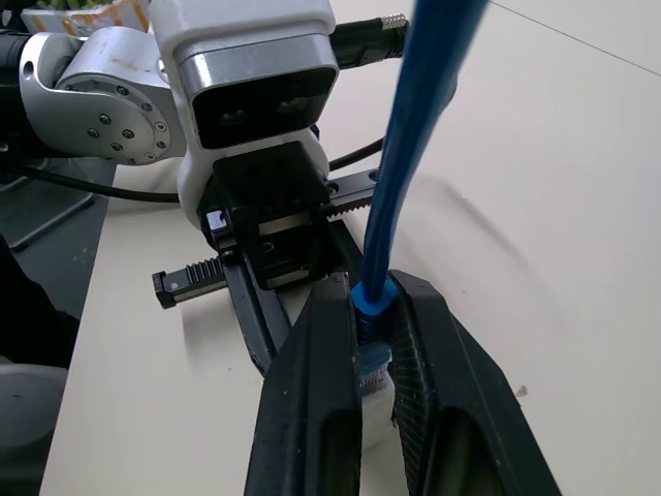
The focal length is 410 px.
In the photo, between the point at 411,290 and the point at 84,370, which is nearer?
the point at 411,290

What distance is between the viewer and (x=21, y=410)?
284mm

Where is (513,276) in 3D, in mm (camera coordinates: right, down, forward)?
(86, 13, 188)

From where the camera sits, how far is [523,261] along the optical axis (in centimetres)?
19.4

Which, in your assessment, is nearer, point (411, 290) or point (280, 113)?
point (411, 290)

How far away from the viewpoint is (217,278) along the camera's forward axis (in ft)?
0.538

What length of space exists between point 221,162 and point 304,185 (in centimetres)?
3.0

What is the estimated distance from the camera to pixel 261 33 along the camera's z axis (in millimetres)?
102

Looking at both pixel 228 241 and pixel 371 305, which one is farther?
pixel 228 241

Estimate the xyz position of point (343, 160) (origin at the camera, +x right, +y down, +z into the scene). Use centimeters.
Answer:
(1.0, -5.3, 24.9)

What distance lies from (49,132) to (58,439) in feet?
0.480

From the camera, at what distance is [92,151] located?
0.709 ft

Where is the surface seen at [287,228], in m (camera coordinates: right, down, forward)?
(-0.014, -0.007, 0.146)

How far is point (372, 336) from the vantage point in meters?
0.090

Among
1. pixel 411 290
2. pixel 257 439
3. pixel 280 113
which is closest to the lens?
pixel 257 439

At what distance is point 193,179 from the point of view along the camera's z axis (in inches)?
5.97

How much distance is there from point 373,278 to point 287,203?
66 mm

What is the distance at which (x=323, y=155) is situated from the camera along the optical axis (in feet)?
0.563

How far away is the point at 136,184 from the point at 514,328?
0.243m

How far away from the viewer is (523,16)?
1.316ft

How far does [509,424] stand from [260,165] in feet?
0.371

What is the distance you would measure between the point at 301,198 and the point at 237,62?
2.04 inches

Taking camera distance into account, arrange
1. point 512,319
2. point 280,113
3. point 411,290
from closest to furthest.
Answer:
point 411,290 → point 280,113 → point 512,319
